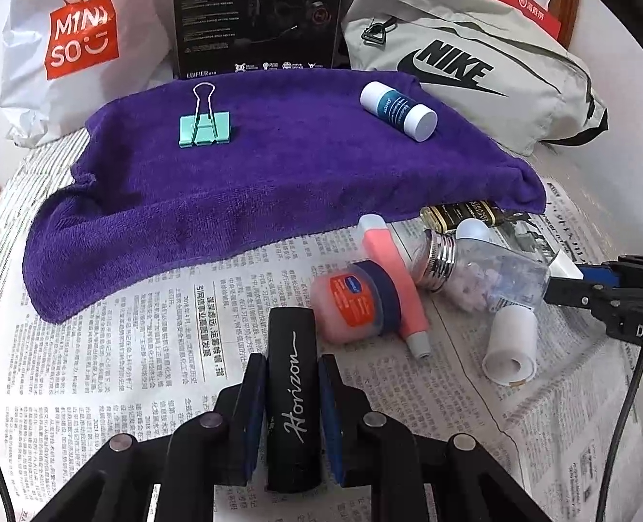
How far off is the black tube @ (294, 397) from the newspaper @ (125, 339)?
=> Roughly 88 mm.
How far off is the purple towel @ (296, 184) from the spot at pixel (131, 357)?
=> Roughly 116 mm.
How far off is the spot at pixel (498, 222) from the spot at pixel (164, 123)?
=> Roughly 304 mm.
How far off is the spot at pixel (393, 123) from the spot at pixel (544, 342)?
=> Roughly 228 mm.
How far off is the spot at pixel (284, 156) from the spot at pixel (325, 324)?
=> Roughly 141 mm.
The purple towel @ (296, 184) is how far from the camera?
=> Close to 143 mm.
